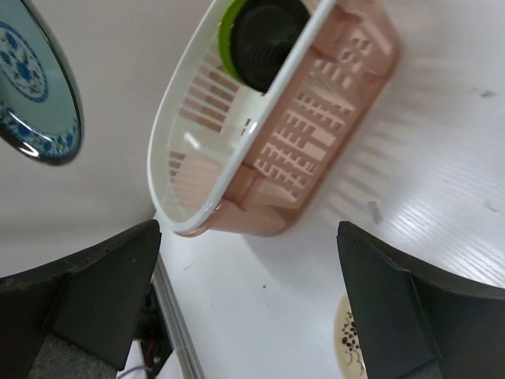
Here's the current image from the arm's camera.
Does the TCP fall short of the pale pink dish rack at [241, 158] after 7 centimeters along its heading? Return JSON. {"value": true}
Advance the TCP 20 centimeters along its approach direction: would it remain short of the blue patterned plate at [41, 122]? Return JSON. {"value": false}
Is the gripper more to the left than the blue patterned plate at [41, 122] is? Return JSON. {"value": false}
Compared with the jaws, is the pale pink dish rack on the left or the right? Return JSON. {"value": "left"}
